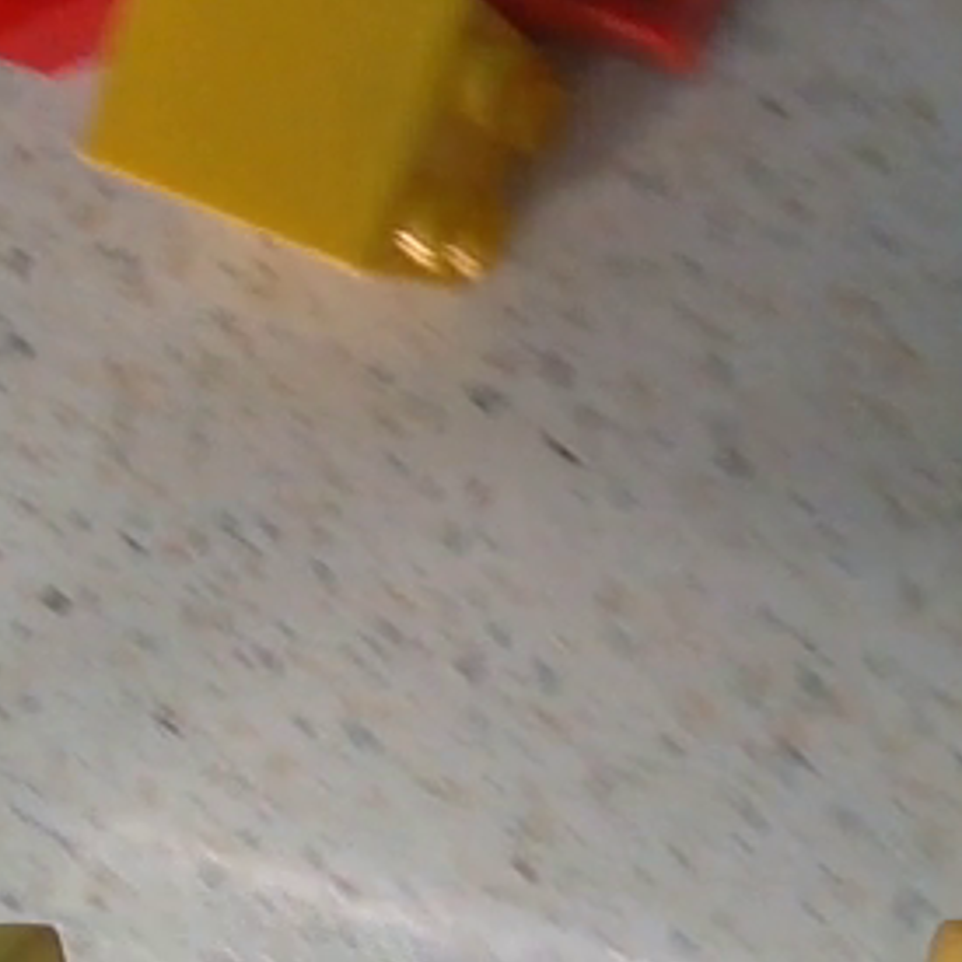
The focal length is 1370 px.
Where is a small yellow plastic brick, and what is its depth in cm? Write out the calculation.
Location: (316, 89)
Edge pixels: (114, 25), (520, 165)
Size in pixels = sqrt((520 - 114)**2 + (165 - 25)**2) = 429 px
Physical size ~ 4.9 cm
Depth = focal length * physical size / size in pixels = 1370 * 4.9 / 429 = 15.6 cm
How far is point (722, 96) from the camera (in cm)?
16.3
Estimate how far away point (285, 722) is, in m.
0.19
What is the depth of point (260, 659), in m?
0.19
